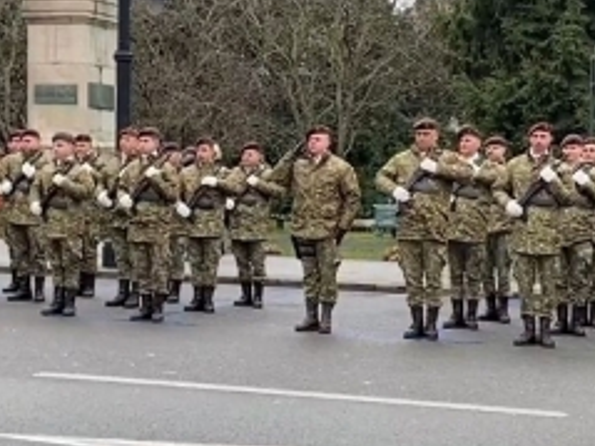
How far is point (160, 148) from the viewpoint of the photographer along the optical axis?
16.0 meters

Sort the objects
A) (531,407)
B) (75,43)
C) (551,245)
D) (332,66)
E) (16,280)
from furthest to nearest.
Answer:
(332,66)
(75,43)
(16,280)
(551,245)
(531,407)

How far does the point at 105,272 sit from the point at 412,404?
11.2 m

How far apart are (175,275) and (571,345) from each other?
5.18 meters

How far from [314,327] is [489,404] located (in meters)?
4.66

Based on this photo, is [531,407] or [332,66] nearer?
[531,407]

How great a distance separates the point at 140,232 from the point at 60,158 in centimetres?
124

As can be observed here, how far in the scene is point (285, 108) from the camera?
40342 mm

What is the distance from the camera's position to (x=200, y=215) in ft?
52.1

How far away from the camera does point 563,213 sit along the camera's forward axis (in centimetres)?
1367

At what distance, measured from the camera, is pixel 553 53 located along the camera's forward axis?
1020 inches

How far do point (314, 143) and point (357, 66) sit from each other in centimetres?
2364

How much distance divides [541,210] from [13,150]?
6.53 m

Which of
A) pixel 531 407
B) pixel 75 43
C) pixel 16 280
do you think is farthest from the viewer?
pixel 75 43

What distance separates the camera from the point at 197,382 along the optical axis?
10.4m

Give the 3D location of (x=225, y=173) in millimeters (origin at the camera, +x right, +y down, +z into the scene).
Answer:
(-802, -556, 16442)

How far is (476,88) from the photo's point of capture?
27.2 m

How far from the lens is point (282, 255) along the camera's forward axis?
79.2 feet

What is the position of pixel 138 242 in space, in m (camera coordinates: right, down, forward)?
(-1.65, 0.21, 15.36)

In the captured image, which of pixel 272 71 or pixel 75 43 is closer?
pixel 75 43

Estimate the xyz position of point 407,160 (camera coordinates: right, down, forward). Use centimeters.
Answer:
(108, -61, 1437)

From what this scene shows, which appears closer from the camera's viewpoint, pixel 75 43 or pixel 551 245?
pixel 551 245

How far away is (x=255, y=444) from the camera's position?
8.10 metres
